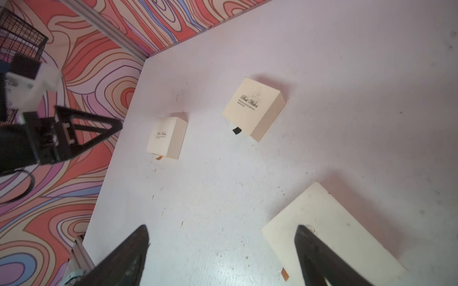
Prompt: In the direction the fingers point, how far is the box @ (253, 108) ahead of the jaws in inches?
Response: 8.0

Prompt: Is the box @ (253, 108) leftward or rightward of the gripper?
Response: right

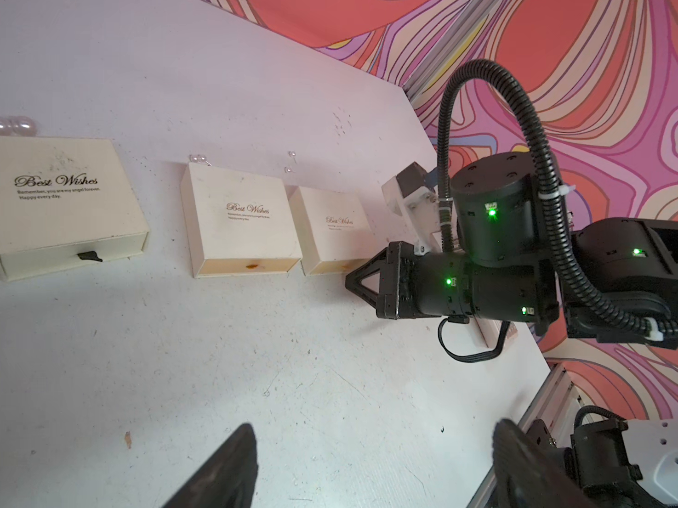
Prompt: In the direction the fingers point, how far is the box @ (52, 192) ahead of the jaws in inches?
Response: 5.4

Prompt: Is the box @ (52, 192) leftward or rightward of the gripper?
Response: left

